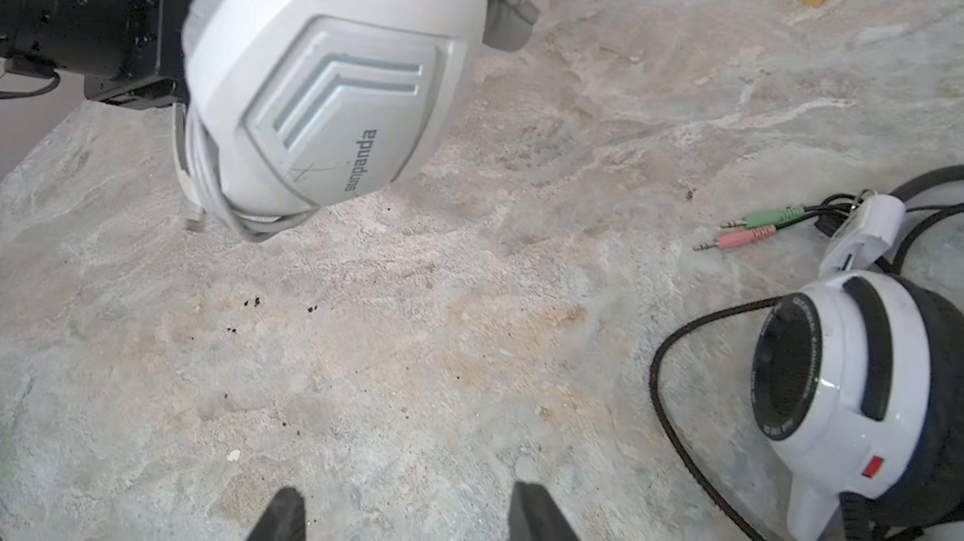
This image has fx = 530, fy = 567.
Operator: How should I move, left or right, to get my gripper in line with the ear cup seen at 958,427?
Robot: right
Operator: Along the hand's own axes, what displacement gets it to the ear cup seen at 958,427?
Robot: 206 mm right, 67 mm down, 78 mm forward
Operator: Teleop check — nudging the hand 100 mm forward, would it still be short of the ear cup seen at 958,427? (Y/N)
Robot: N
